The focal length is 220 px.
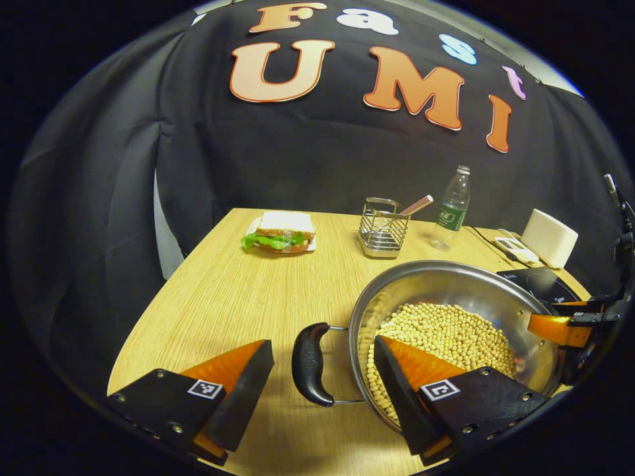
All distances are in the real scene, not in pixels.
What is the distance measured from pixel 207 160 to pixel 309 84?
0.44 metres

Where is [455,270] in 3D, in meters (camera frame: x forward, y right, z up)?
(0.239, 0.186, -0.049)

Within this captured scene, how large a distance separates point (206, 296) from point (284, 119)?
0.57 m

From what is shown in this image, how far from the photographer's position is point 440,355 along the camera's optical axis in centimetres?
17.5

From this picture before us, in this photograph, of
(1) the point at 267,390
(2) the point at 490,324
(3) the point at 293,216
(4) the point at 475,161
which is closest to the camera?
(1) the point at 267,390

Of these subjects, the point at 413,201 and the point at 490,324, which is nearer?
the point at 490,324

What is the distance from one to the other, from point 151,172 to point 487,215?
1318 mm

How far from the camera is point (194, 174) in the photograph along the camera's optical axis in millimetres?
614

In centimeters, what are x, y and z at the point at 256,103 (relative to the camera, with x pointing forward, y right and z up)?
(50.2, -18.6, 46.7)

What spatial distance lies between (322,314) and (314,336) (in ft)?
0.39

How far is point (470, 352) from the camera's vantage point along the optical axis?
167 millimetres

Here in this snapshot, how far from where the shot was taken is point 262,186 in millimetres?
661

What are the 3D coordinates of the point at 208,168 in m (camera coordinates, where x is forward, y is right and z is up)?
(0.637, -0.385, 0.278)

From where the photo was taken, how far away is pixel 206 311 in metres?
0.22

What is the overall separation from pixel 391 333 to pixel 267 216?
33.6 centimetres

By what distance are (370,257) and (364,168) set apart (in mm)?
376

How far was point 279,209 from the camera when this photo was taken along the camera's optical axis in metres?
0.71

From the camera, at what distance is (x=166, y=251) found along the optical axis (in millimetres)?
631

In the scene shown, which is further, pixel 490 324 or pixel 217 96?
pixel 217 96

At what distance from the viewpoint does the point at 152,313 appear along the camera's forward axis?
192 millimetres

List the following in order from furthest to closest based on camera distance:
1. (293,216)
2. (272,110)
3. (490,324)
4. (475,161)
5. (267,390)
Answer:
1. (475,161)
2. (272,110)
3. (293,216)
4. (490,324)
5. (267,390)

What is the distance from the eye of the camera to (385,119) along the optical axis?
537 mm

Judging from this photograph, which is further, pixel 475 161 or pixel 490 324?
pixel 475 161
